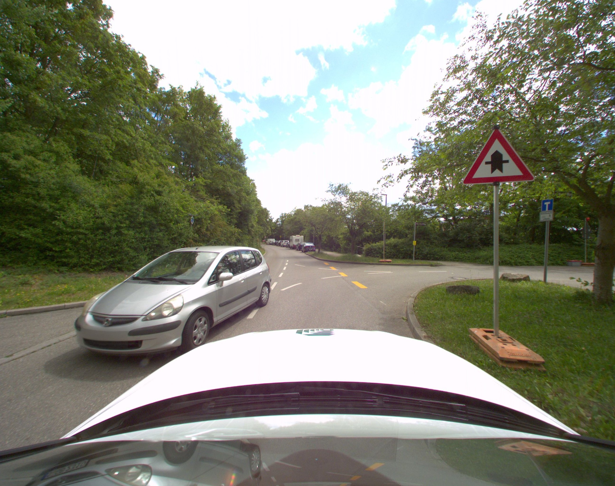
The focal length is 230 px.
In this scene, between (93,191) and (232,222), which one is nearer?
(93,191)

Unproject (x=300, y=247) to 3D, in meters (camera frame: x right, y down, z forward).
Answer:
(-1.93, 1.07, 41.20)

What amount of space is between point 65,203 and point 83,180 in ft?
2.82

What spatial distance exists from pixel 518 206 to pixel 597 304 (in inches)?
579

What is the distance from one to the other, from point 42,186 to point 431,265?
18.2 metres

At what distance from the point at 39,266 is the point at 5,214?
1.74 m

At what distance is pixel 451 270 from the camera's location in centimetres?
1288

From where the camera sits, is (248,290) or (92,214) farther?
(92,214)

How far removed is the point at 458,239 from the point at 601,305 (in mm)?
16654

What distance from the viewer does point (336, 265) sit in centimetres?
1568

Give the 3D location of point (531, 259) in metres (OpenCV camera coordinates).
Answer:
(14.44, 1.12, 15.12)

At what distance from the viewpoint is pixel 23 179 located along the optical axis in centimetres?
634

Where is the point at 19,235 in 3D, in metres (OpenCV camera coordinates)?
(-8.42, -0.18, 6.63)

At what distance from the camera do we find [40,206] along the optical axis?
644 cm

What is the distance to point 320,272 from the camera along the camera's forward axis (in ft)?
40.7

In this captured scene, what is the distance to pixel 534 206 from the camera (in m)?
18.2

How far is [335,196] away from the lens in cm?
1886

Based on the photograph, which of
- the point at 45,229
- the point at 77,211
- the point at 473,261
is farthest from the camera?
the point at 473,261

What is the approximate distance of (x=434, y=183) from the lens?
21.3ft

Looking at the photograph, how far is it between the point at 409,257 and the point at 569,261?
951cm

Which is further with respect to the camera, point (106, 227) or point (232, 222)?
point (232, 222)

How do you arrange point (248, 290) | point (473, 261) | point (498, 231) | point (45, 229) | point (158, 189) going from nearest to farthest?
1. point (248, 290)
2. point (45, 229)
3. point (158, 189)
4. point (473, 261)
5. point (498, 231)

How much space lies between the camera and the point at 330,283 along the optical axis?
8.79m
